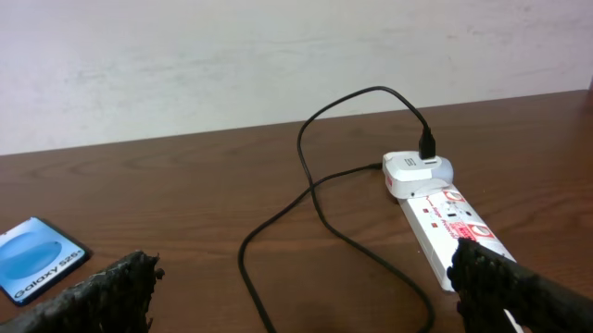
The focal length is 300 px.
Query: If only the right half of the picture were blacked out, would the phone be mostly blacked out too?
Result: No
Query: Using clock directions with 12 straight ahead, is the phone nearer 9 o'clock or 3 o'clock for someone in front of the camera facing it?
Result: 3 o'clock
